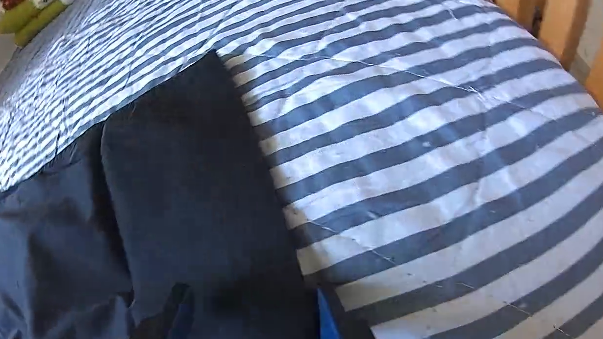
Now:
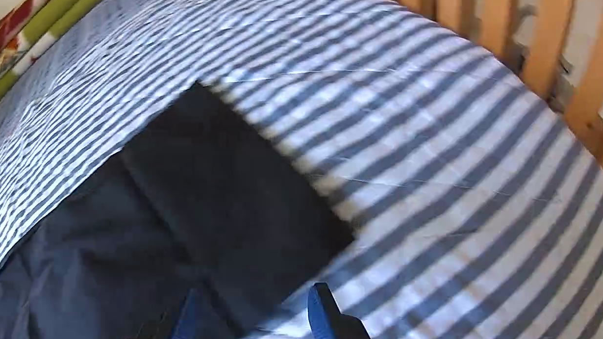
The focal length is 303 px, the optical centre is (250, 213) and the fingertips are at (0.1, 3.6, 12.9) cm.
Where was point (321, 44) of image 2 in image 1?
[385, 28]
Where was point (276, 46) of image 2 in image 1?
[324, 18]
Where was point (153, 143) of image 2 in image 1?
[131, 126]
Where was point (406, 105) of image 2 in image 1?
[484, 151]
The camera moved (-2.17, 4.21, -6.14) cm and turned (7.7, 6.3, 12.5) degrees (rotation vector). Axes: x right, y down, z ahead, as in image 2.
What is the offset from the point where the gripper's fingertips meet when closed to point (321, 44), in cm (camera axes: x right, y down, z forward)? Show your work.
Same point in image 1: (385, 28)
Lens distortion: too large to triangulate
Depth: about 23.7 cm
Right of the camera: about 6.4 cm
Down from the camera: about -15.2 cm
From the fingertips = (right, down, depth) - fingertips = (6.4, -15.2, 23.7) - (0.1, 3.6, 12.9) = (6.3, -18.8, 10.8) cm
Between the fingers? no
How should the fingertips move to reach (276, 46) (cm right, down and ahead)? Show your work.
Same point in image 1: (324, 18)
Lens distortion: noticeable, but triangulation still works here
Without the rotation = (324, 18) rotated by (-7.7, -6.3, -12.5) degrees = (250, 66)
Disparity in x = 250 - 276 = -26 px
Pixels from centre = 250 - 250 = 0 px
Depth = (focal length * move right - pixels from centre * move ahead) / disparity = (303 * (-2.17) - 0 * (-6.14)) / (-26) = (-657.51 - 0) / (-26) = -657.51 / (-26) = 25.3 cm
Right of the camera: about 2.4 cm
Down from the camera: about -15.7 cm
From the fingertips = (right, down, depth) - fingertips = (2.4, -15.7, 25.3) - (0.1, 3.6, 12.9) = (2.3, -19.3, 12.4) cm
Between the fingers? no
